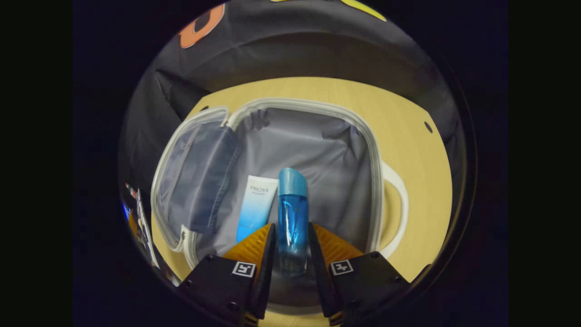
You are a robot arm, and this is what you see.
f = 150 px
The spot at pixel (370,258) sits 71 millimetres from the camera.
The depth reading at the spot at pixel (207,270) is 62 millimetres.
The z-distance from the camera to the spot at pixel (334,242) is 108 millimetres.
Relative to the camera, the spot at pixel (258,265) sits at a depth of 81 millimetres.
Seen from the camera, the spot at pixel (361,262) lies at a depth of 69 millimetres.
